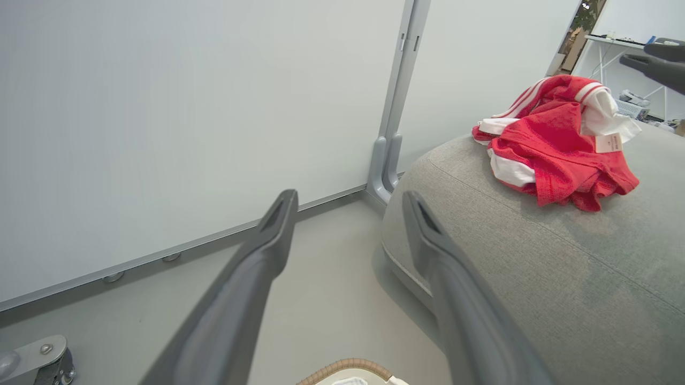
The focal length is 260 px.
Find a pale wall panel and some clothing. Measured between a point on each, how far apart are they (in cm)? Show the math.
Pale wall panel: at (188, 107), depth ≈ 42.8 cm
Clothing: at (556, 148), depth ≈ 36.6 cm
Difference in the image plane ≈ 57.1 cm
Depth difference = 42.8 - 36.6 = 6.2 cm
Distance = sqrt(difference in the image plane^2 + depth difference^2) = sqrt(57.1^2 + 6.2^2) = 57.4 cm
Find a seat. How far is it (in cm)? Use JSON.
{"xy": [534, 267], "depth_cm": 33.6}
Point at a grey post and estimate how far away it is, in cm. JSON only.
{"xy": [393, 139], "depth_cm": 78.9}
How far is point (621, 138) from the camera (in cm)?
33.5
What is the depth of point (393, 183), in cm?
84.8
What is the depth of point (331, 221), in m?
0.780
